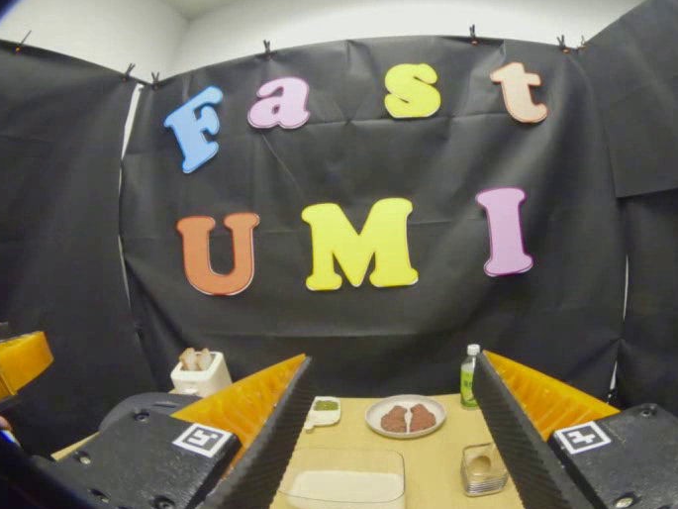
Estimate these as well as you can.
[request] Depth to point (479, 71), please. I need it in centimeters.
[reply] 91.8 centimeters
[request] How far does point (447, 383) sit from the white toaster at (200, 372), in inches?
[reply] 30.4 inches
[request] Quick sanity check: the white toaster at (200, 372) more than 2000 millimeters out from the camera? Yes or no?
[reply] No
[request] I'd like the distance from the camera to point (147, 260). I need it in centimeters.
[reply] 105.7 centimeters
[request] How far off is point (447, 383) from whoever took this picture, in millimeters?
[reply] 946 millimeters
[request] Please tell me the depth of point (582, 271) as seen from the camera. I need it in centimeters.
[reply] 82.2 centimeters
